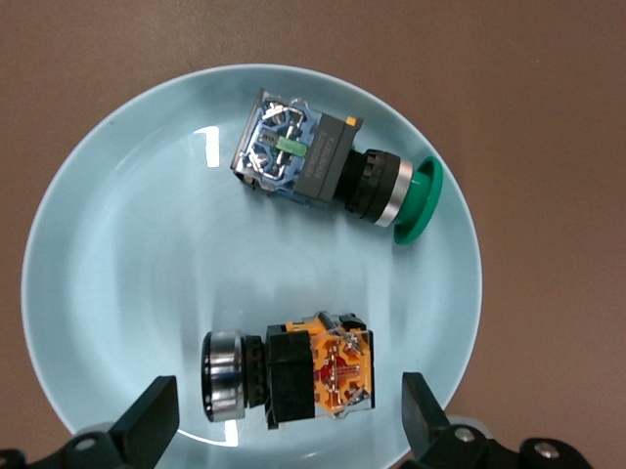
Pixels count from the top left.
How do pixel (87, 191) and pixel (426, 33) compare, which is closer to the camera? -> Pixel (87, 191).
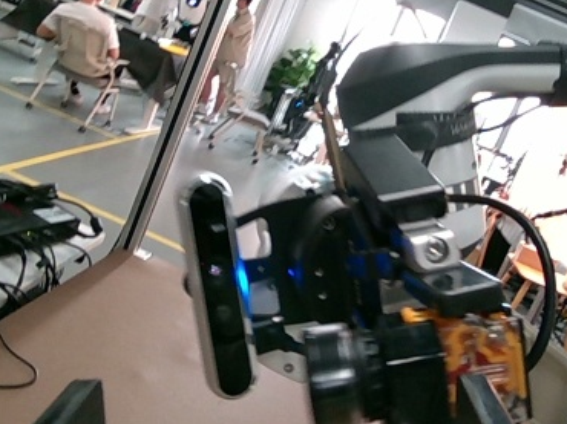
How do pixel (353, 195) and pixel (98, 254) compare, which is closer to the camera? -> Pixel (353, 195).
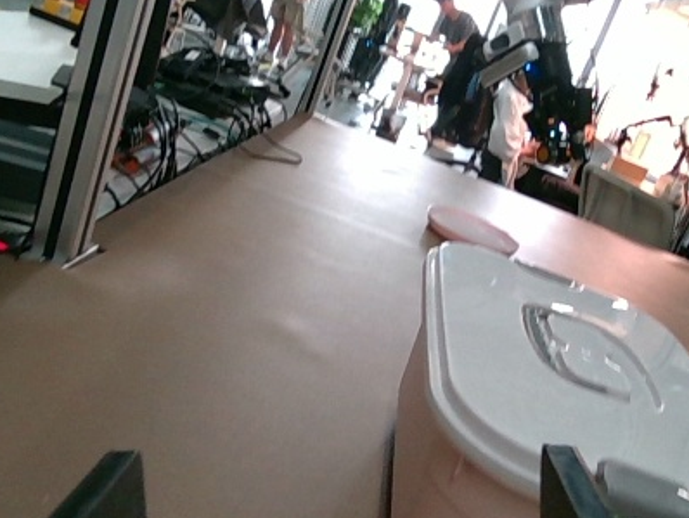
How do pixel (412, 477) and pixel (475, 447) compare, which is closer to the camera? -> Pixel (475, 447).
